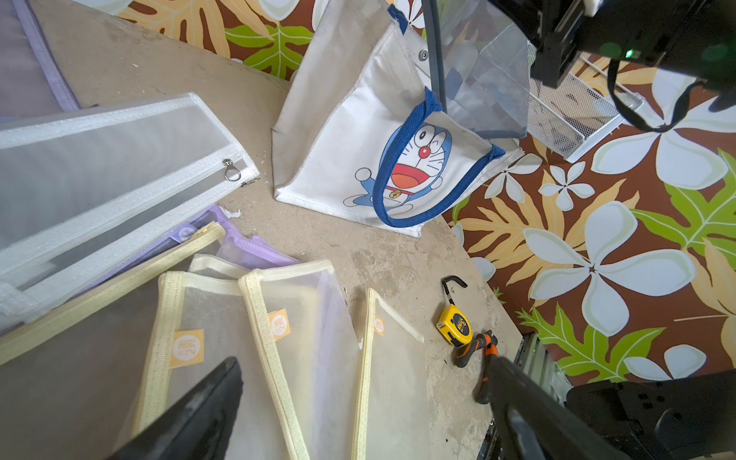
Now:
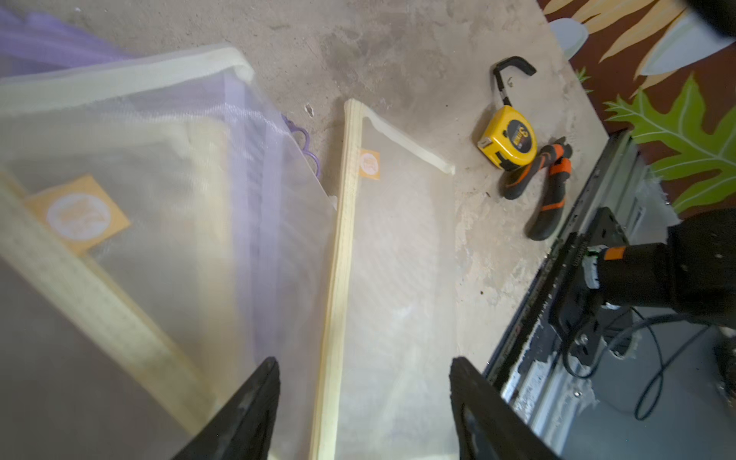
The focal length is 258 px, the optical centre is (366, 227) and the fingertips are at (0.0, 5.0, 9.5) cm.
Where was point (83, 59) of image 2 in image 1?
[278, 259]
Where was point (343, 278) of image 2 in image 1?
[366, 394]
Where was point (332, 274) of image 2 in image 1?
[360, 389]
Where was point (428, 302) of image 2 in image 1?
[410, 437]
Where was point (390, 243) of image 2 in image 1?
[388, 381]
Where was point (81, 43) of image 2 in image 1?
[276, 252]
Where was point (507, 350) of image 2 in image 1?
out of view
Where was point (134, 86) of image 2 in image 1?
[295, 273]
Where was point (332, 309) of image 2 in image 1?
[360, 416]
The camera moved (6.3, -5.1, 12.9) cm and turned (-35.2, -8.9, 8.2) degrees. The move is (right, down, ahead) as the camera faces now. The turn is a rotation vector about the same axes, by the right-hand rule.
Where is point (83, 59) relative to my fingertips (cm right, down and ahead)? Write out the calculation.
Same point in image 1: (278, 259)
Lens distortion: small
Without the rotation = (278, 259) rotated by (35.2, 8.9, -8.2) degrees = (309, 103)
Shift in x = 309 - 83 = 226 px
Pixels from centre = 309 - 366 = -57 px
Depth = (focal length × move right - pixels from centre × move ahead) / shift = (258 × 6.3 - (-57) × 12.9) / 226 = (1625.4 - (-735.3)) / 226 = 2360.7 / 226 = 10.4 cm
Right of the camera ≈ -11.5 cm
Down from the camera ≈ -6.4 cm
From the fingertips = (right, down, depth) - fingertips = (-11.5, -6.4, 10.4) - (0.0, 5.0, 9.5) = (-11.5, -11.4, 0.9) cm
Between the fingers? no
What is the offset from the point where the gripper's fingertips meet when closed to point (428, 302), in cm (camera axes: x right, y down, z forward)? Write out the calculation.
Same point in image 1: (410, 437)
Lens distortion: small, but non-square pixels can throw off triangulation
Depth by eye ≈ 20.9 cm
Right of the camera ≈ 5.0 cm
Down from the camera ≈ 5.7 cm
From the fingertips = (right, down, depth) - fingertips = (5.0, 5.7, 20.9) - (0.0, 5.0, 9.5) = (5.0, 0.7, 11.4) cm
Between the fingers? no
